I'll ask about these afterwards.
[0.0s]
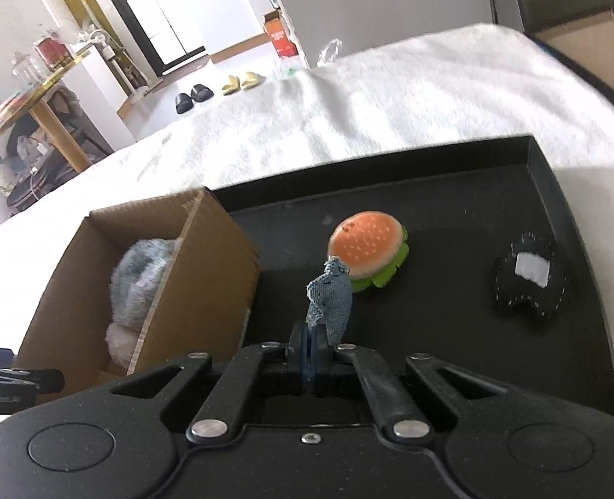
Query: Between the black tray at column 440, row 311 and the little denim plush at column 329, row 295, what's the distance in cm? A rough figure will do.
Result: 9cm
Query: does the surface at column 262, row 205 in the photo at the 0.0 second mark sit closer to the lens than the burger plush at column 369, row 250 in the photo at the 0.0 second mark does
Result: nope
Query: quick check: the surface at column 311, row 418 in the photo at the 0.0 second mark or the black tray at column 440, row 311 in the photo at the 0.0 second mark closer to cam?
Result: the surface at column 311, row 418 in the photo at the 0.0 second mark
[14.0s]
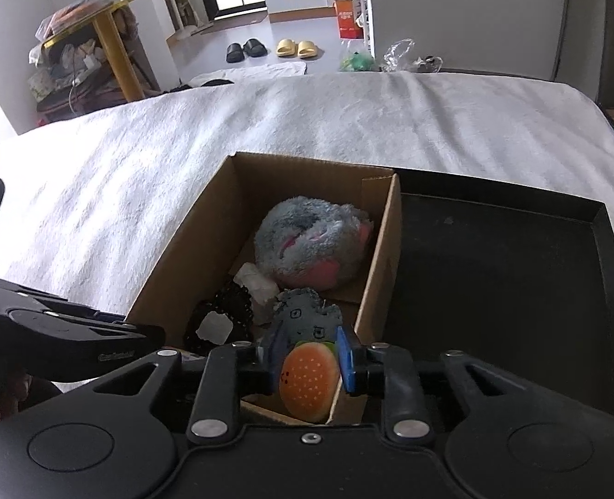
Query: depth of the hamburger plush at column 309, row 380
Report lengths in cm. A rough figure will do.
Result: 20cm
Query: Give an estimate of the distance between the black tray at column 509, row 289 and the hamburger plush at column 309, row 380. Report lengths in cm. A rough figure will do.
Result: 19cm
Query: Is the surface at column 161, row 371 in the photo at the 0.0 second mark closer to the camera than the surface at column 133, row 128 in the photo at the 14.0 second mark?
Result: yep
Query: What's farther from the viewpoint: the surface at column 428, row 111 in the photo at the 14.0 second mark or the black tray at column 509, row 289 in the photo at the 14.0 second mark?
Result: the surface at column 428, row 111 in the photo at the 14.0 second mark
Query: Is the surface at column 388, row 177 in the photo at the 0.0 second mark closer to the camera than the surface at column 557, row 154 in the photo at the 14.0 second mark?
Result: yep
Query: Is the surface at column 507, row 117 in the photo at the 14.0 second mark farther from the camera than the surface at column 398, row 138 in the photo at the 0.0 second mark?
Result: yep
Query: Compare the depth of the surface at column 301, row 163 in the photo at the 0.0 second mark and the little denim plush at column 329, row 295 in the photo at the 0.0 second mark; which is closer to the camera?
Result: the little denim plush at column 329, row 295 in the photo at the 0.0 second mark
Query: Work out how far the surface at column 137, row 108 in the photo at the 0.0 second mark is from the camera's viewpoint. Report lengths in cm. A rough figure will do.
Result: 229cm
